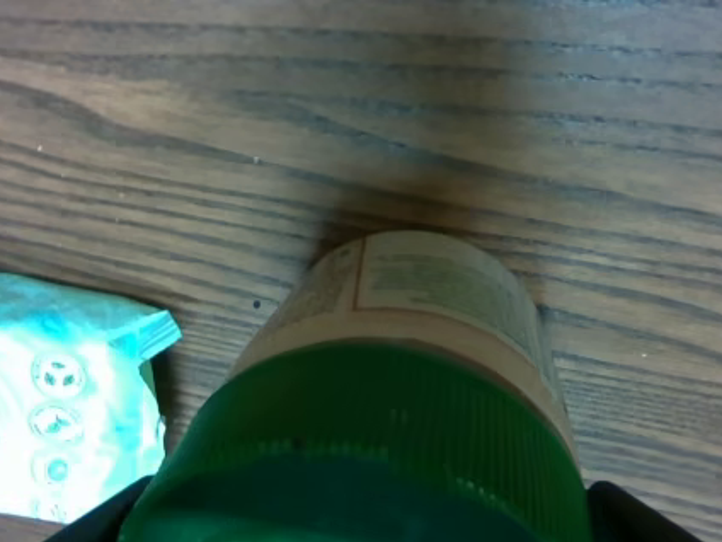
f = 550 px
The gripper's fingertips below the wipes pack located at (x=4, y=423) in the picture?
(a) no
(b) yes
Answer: (b) yes
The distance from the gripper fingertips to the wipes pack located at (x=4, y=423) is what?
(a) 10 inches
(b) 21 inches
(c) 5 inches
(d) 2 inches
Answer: (c) 5 inches
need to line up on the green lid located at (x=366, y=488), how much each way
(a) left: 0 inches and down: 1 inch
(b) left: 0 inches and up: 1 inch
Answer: (b) left: 0 inches and up: 1 inch
